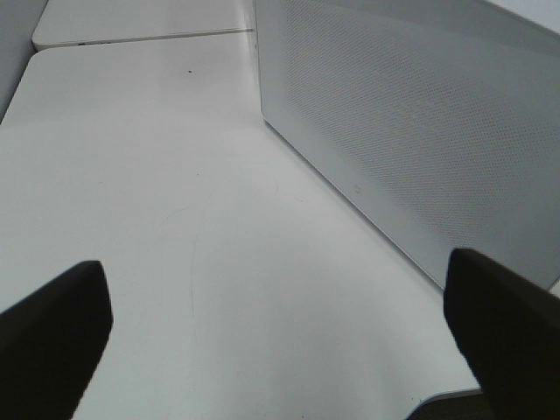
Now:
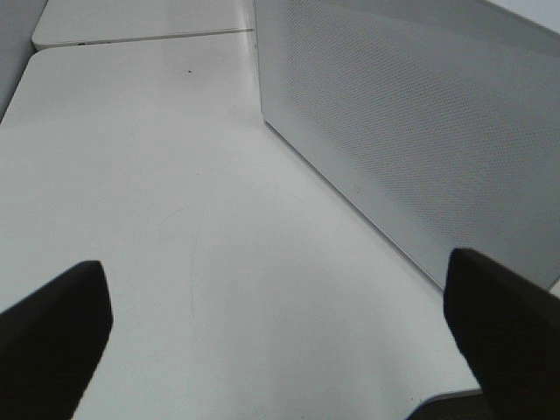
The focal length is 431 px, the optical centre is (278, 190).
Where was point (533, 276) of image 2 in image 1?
[533, 275]
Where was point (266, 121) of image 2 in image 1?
[266, 121]
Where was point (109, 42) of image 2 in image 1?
[110, 42]
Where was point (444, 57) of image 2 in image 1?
[444, 57]
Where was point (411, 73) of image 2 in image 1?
[412, 73]
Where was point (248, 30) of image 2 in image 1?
[248, 30]
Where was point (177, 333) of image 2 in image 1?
[177, 333]
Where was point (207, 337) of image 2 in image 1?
[208, 337]
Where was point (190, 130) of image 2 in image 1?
[190, 130]
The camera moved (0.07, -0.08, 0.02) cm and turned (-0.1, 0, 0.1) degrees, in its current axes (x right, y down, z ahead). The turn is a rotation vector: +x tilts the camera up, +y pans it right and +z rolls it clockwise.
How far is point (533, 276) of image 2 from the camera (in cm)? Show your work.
Same point in image 1: (533, 275)
Lens distortion: small
With the camera's turn undone = (533, 275) rotated by (0.1, 0, -0.1) degrees = (533, 274)
Parallax in y = 274 − 276 = -2 px, too small to triangulate
Estimated depth ≈ 28.7 cm
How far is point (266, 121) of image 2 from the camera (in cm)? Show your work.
Same point in image 1: (266, 121)
Lens distortion: small
With the camera's turn undone = (266, 121) rotated by (0.1, 0, -0.1) degrees = (266, 120)
Parallax in y = 120 − 121 = -1 px, too small to triangulate
Estimated depth ≈ 55.6 cm
